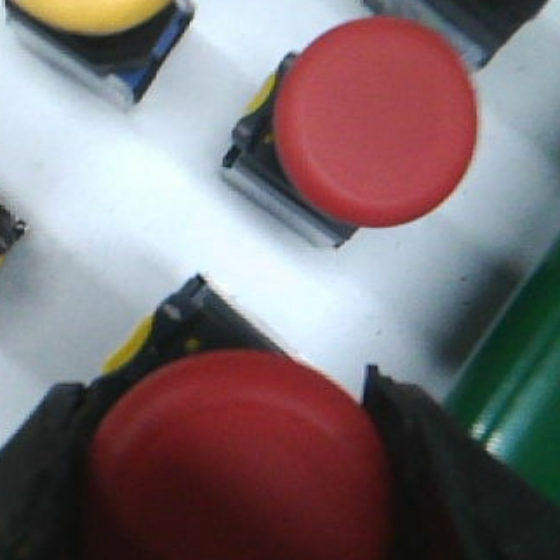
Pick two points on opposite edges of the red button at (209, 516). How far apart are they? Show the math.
Real size ≈ 3.7 cm
Edge pixels: (84, 516), (390, 516)
Size in pixels = 390 - 84 = 306 px
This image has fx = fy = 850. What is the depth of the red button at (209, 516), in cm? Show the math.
Depth = focal length * real size / size in pixels = 850 * 3.7 / 306 = 10.3 cm
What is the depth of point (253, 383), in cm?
10.4
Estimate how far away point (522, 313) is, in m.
0.17
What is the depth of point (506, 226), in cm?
23.8
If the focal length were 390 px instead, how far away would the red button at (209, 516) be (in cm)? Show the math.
Depth = focal length * real size / size in pixels = 390 * 3.7 / 306 = 4.7 cm
